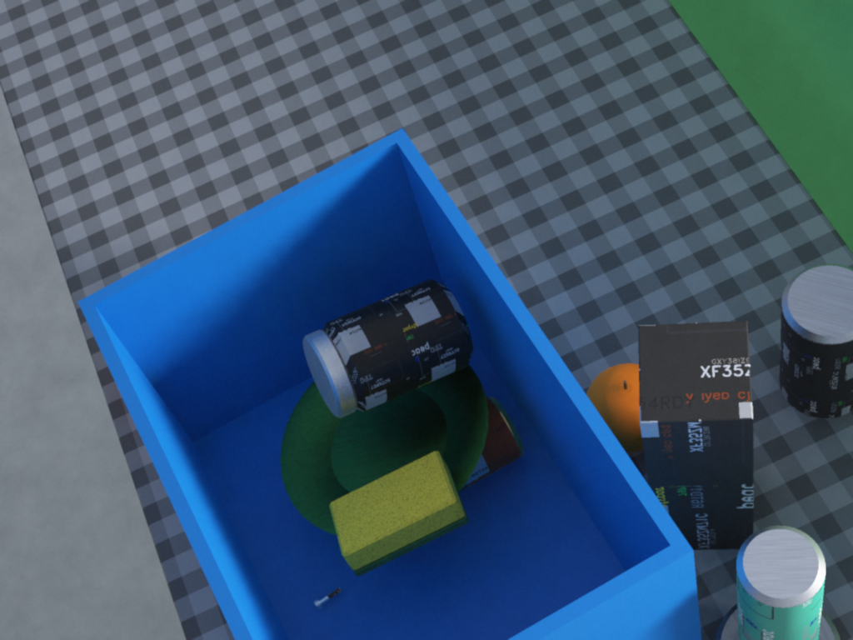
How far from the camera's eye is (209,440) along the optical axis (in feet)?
4.01

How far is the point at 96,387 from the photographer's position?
242.4cm

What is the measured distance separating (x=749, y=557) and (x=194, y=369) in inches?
18.02

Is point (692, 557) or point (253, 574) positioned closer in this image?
point (692, 557)

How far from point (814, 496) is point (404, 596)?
313 millimetres

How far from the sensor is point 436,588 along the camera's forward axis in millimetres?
1120

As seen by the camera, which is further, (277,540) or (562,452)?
(277,540)

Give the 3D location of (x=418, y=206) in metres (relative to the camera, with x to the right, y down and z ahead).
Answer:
(-0.006, -0.086, 1.128)

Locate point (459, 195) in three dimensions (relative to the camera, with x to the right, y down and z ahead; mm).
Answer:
(29, -109, 1307)

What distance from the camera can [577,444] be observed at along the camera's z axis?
39.51 inches

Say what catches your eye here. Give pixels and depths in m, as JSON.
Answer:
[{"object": "sponge", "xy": [397, 513], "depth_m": 1.033}, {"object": "box", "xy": [699, 428], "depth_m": 0.932}]

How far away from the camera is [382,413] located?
1138mm

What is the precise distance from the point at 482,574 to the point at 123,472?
1318mm

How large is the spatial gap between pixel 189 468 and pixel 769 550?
41.5 centimetres

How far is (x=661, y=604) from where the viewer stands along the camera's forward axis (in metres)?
0.91

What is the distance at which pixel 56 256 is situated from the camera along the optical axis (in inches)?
101.56

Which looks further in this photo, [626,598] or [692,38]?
[692,38]

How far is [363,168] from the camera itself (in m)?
1.07
